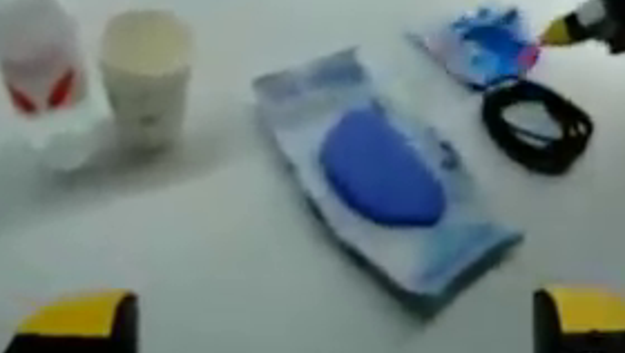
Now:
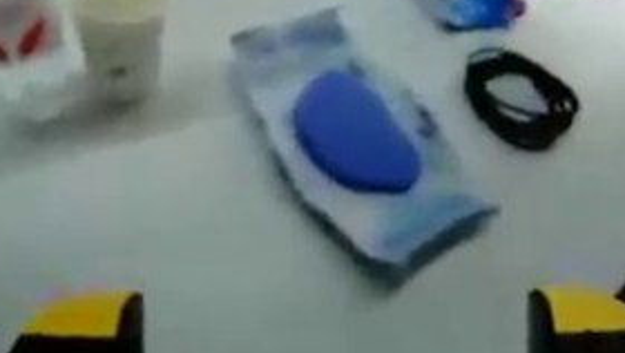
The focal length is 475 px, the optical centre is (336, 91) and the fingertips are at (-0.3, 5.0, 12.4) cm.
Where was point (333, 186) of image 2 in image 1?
[365, 223]
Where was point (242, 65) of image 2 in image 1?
[267, 109]
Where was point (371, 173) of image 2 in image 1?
[400, 208]
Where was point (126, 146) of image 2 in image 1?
[156, 192]
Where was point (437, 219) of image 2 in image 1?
[466, 250]
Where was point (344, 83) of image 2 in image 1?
[369, 122]
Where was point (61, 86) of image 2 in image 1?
[88, 134]
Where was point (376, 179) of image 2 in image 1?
[405, 214]
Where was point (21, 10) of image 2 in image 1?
[49, 62]
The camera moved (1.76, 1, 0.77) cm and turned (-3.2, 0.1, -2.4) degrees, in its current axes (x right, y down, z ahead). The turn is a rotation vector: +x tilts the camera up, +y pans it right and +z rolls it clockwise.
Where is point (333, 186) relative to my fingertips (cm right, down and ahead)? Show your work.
Same point in image 1: (365, 223)
Lens distortion: small
Corrected for the turn = (365, 223) rotated by (3.2, -0.1, 2.4) degrees = (359, 196)
Disparity in x = 359 - 333 = 26 px
Pixels from centre = 359 - 336 = 23 px
Depth = (focal length × move right - pixels from centre × move ahead) / disparity = (475 × 1.76 - 23 × 0.77) / 26 = (836 - 17.71) / 26 = 818.29 / 26 = 31.5 cm
Right of the camera = (x - centre x) × depth / focal length = (333 - 336) × 31.5 / 475 = -0.2 cm
Down from the camera = (y - centre y) × depth / focal length = (186 - 91) × 31.5 / 475 = 6.3 cm
Offset = (right, down, depth) - fingertips = (-0.2, 6.3, 31.5) - (-0.3, 5.0, 12.4) = (0.1, 1.3, 19.1) cm
Is that point where the fingertips would close? no
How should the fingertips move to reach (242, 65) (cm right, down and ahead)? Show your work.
Same point in image 1: (267, 109)
Lens distortion: too large to triangulate
Depth by eye ≈ 35.8 cm
Right of the camera = (x - centre x) × depth / focal length = (242 - 336) × 35.8 / 475 = -7.1 cm
Down from the camera = (y - centre y) × depth / focal length = (65 - 91) × 35.8 / 475 = -2.0 cm
Offset = (right, down, depth) - fingertips = (-7.1, -2.0, 35.8) - (-0.3, 5.0, 12.4) = (-6.8, -7.0, 23.4) cm
Is that point where the fingertips would close? no
